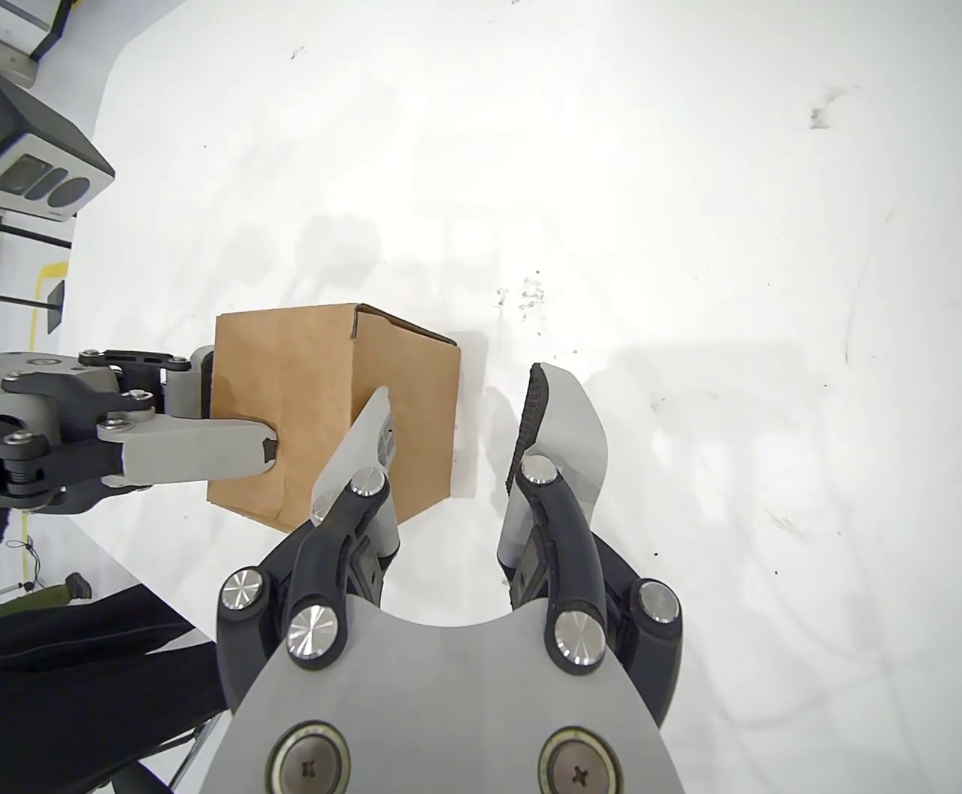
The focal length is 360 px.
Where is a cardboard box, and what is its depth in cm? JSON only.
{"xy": [298, 371], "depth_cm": 13.4}
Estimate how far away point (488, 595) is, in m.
0.182
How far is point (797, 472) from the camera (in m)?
0.128
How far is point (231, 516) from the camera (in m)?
0.270
